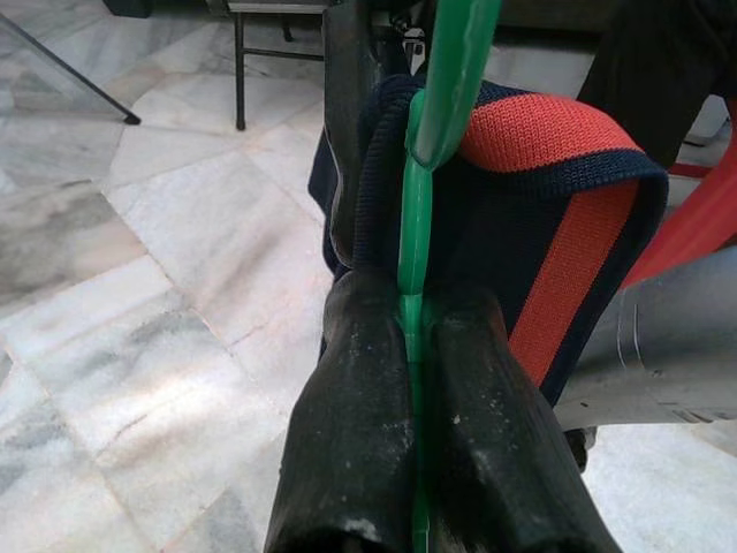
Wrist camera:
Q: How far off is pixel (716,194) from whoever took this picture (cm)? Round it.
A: 67 cm.
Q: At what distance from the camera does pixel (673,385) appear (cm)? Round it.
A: 27 cm.
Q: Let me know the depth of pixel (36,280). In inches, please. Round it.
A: 36 in.
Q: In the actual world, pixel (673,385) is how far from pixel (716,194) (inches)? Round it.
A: 22 in.
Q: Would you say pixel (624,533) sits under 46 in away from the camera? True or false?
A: True.
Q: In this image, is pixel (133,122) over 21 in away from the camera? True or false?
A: True.
